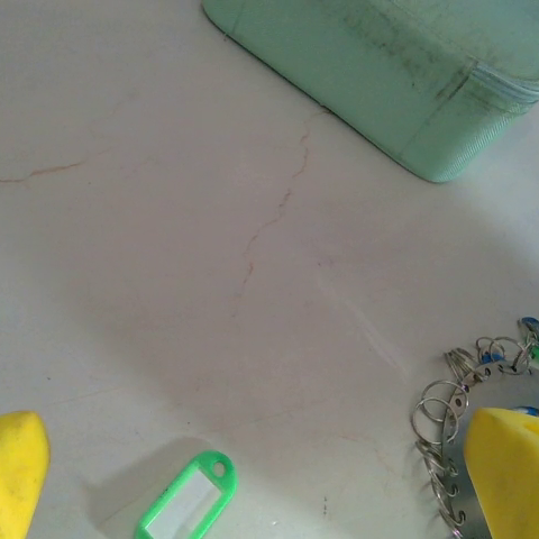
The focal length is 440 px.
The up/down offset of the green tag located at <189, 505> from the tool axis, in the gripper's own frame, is 9 centimeters down.
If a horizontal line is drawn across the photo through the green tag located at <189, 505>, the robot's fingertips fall above it.
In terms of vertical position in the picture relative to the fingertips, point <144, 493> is further down.
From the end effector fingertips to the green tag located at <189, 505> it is 10 centimeters.
